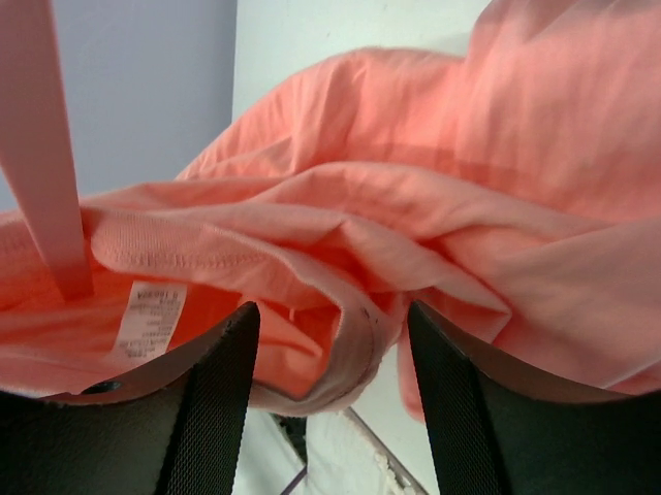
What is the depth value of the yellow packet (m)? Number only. No yellow packet in view.
